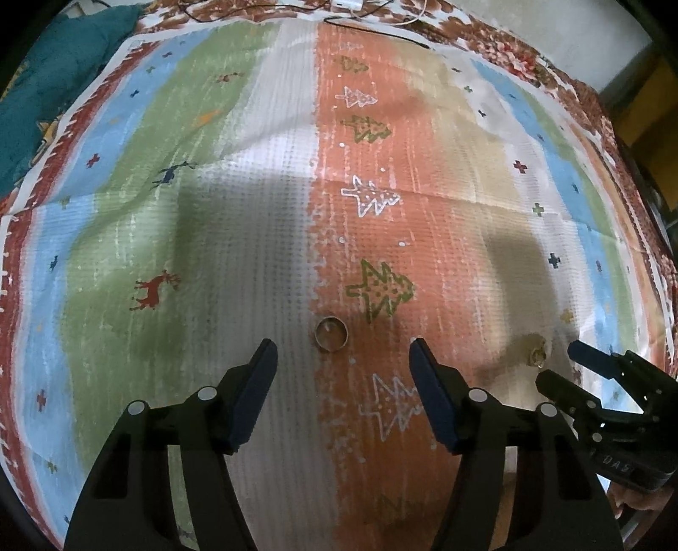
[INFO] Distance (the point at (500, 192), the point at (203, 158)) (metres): 0.259
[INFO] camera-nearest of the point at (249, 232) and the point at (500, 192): point at (249, 232)
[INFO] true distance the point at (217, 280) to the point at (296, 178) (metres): 0.086
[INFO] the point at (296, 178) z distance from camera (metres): 0.168
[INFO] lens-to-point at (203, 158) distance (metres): 0.153
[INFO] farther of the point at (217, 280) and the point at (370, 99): point at (370, 99)
